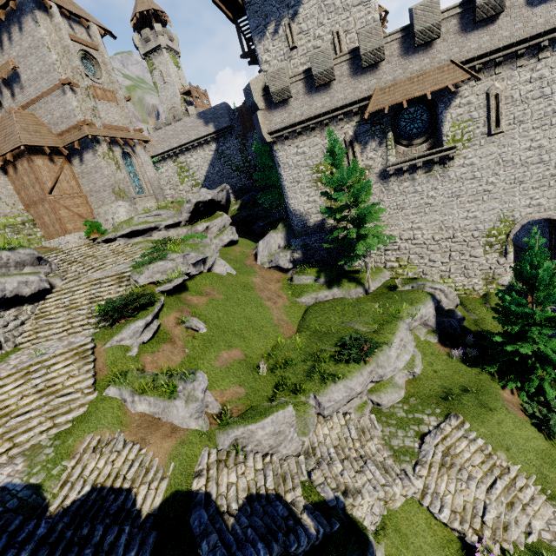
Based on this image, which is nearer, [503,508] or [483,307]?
[503,508]

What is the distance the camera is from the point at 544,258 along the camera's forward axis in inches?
485

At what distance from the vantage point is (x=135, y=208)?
24.1m

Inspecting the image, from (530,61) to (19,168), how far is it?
3400 centimetres

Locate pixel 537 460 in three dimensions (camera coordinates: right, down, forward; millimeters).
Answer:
(10501, 7406, 11258)

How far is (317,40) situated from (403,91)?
1041 cm

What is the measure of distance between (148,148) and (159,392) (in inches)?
1465

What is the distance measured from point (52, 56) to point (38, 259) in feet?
51.5

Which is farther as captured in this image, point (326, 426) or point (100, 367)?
point (326, 426)

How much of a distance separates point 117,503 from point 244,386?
5.92 m

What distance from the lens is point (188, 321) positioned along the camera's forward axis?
14703 millimetres

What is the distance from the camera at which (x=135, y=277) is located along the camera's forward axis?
15180 mm

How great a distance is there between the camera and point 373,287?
65.6ft

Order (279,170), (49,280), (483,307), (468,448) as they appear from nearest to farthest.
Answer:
(468,448)
(49,280)
(483,307)
(279,170)

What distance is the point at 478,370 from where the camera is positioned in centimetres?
1477

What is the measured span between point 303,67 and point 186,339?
23712 millimetres

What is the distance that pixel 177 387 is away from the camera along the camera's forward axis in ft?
35.7

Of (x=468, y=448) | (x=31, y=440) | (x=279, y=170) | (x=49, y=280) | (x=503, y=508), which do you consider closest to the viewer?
(x=31, y=440)

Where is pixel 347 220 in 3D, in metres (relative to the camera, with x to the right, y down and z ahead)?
(4.68, -3.92, 18.84)

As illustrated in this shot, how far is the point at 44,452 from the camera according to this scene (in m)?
8.82

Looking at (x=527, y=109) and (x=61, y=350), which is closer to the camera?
(x=61, y=350)

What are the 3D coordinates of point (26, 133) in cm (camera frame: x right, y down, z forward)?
(-1833, -1054, 2027)

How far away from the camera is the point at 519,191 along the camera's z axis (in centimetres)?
1797
